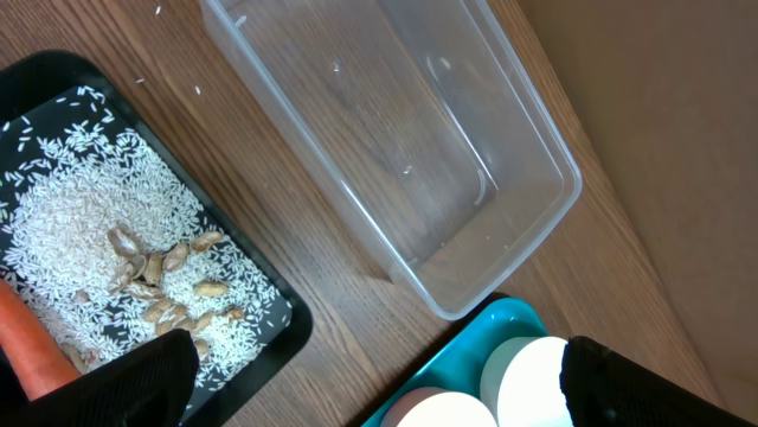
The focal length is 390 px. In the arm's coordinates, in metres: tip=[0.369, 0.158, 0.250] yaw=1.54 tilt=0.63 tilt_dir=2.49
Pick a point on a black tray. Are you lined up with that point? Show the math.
Black tray: at (51, 71)
Going straight down, the gripper lands at: (262, 265)
Offset right in the image: about -0.144 m
Offset up in the image: about 0.135 m
Image right, in the arm's axes = (cos(yaw), sin(yaw)) = (cos(1.54), sin(1.54)) = (0.031, 1.000)
Image up, in the arm's axes = (-sin(yaw), cos(yaw)) = (-1.000, 0.031)
Move = offset right * image right + offset up * image up = -0.144 * (0.031, 1.000) + 0.135 * (-1.000, 0.031) = (-0.139, -0.140) m
Target = tip + move = (0.369, 0.158) + (-0.139, -0.140) = (0.230, 0.018) m
Distance to move = sqrt((-0.139)^2 + (-0.140)^2) = 0.197 m
Lined up (within 0.02 m)? 0.197 >= 0.02, so no
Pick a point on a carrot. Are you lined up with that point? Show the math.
Carrot: at (45, 371)
Going straight down, the gripper lands at: (262, 265)
Offset right in the image: about -0.138 m
Offset up in the image: about -0.065 m
Image right, in the arm's axes = (cos(yaw), sin(yaw)) = (cos(1.54), sin(1.54)) = (0.031, 1.000)
Image up, in the arm's axes = (-sin(yaw), cos(yaw)) = (-1.000, 0.031)
Move = offset right * image right + offset up * image up = -0.138 * (0.031, 1.000) + (-0.065) * (-1.000, 0.031) = (0.061, -0.140) m
Target = tip + move = (0.369, 0.158) + (0.061, -0.140) = (0.430, 0.018) m
Distance to move = sqrt(0.061^2 + (-0.140)^2) = 0.153 m
Lined up (within 0.02 m)? 0.153 >= 0.02, so no
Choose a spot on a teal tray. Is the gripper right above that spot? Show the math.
Teal tray: at (506, 320)
Going straight down, the gripper lands at: (262, 265)
Offset right in the image: about 0.259 m
Offset up in the image: about -0.066 m
Image right, in the arm's axes = (cos(yaw), sin(yaw)) = (cos(1.54), sin(1.54)) = (0.031, 1.000)
Image up, in the arm's axes = (-sin(yaw), cos(yaw)) = (-1.000, 0.031)
Move = offset right * image right + offset up * image up = 0.259 * (0.031, 1.000) + (-0.066) * (-1.000, 0.031) = (0.074, 0.257) m
Target = tip + move = (0.369, 0.158) + (0.074, 0.257) = (0.443, 0.415) m
Distance to move = sqrt(0.074^2 + 0.257^2) = 0.267 m
Lined up (within 0.02 m)? 0.267 >= 0.02, so no
